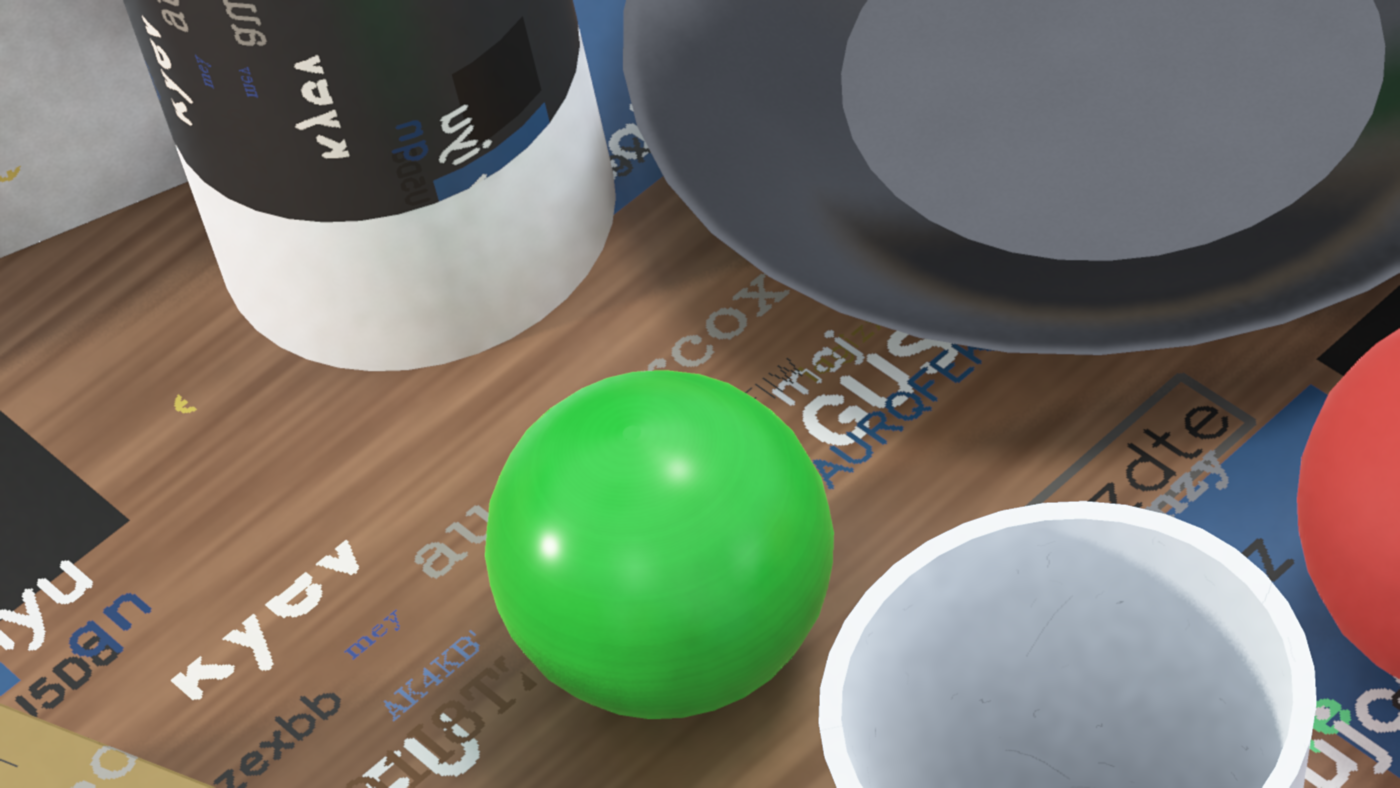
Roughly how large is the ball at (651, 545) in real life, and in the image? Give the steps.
True size ≈ 5.6 cm
Edge pixels: (490, 583), (828, 505)
Size in pixels = √((828 − 490)² + (583 − 505)²) = 347 px
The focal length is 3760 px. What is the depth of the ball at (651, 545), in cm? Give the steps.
Distance from the camera = focal length × true size / size in pixels = 3760 × 5.6 / 347 = 60.7 cm
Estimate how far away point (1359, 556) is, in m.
0.573
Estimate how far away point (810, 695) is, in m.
0.624
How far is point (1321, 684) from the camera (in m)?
0.610
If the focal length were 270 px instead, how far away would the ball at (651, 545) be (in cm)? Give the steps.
Distance from the camera = focal length × true size / size in pixels = 270 × 5.6 / 347 = 4.4 cm
